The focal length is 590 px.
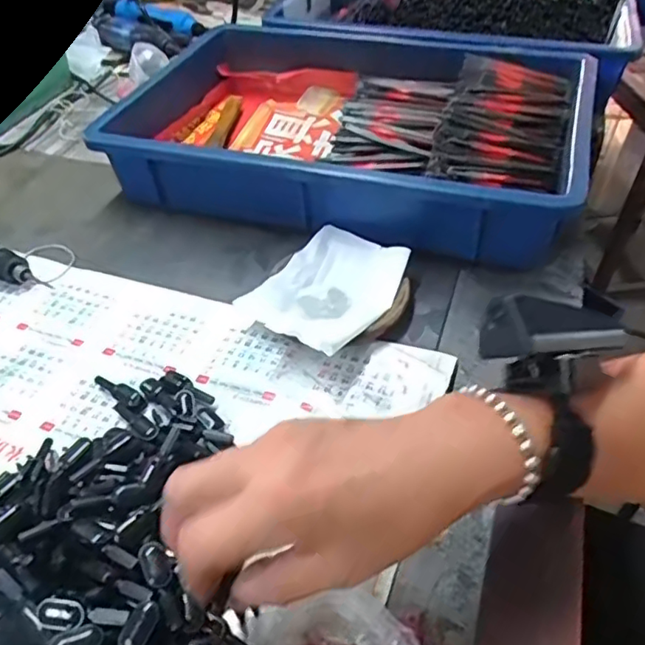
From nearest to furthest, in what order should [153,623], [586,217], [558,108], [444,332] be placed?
[153,623]
[444,332]
[558,108]
[586,217]

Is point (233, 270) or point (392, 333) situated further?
point (233, 270)

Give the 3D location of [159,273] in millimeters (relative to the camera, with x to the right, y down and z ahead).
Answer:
(-142, -43, 508)

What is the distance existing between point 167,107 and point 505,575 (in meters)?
0.555

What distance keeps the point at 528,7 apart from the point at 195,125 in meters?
0.499

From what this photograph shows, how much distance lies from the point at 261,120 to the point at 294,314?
0.332 metres

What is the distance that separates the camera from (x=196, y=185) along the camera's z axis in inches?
20.89

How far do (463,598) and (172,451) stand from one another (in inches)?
7.26

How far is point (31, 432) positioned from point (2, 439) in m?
0.018

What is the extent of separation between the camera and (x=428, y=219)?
0.482m

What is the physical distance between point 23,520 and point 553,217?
39.5 centimetres

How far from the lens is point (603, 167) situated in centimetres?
152.9

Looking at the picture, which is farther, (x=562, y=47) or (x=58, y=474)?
(x=562, y=47)

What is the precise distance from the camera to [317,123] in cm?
68.7

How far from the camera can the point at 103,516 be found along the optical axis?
1.045 ft

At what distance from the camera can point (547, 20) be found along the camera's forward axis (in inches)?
32.05

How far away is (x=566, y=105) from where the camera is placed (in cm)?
56.9

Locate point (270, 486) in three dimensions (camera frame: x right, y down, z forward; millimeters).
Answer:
(-20, 63, 226)

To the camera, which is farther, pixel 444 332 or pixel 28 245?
pixel 28 245

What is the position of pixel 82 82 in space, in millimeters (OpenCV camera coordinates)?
(-317, -317, 773)

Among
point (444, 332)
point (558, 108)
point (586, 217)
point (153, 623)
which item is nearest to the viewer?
point (153, 623)

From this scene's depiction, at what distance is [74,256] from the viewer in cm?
53.2

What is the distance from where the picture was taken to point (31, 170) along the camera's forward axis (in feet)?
2.087
